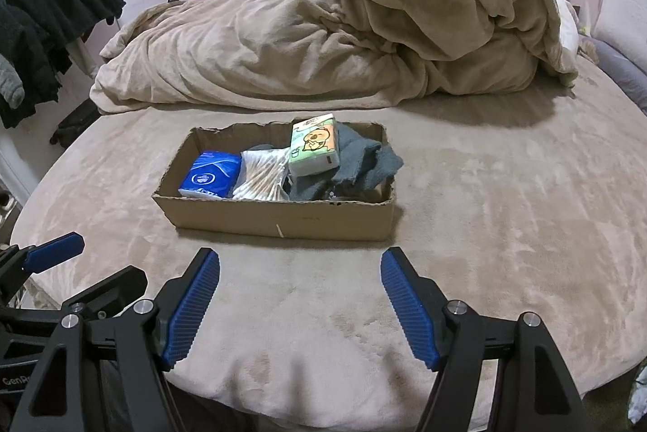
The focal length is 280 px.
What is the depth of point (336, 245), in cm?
28.3
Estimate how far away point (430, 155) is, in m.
0.351
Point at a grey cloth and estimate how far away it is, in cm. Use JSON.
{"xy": [359, 164], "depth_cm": 24.2}
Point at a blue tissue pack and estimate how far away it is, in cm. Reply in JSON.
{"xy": [211, 175], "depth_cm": 29.9}
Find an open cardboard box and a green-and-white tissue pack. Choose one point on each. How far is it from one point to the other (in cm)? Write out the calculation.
Open cardboard box: at (285, 218), depth ≈ 26.4 cm
Green-and-white tissue pack: at (314, 144), depth ≈ 25.6 cm
Difference across the image ≈ 7.4 cm
Depth difference = 26.4 - 25.6 = 0.8 cm
Straight-line distance = √(difference across the image² + depth difference²) = √(7.4² + 0.8²) = 7.4 cm
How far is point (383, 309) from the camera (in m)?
0.225
